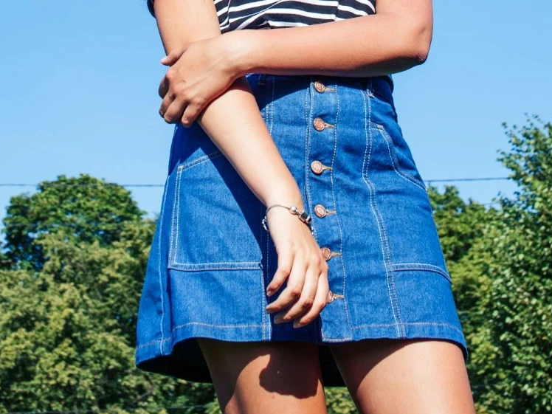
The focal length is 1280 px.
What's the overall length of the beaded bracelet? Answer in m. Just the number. 0.06
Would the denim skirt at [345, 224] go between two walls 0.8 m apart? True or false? True.
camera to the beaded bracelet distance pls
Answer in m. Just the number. 1.76
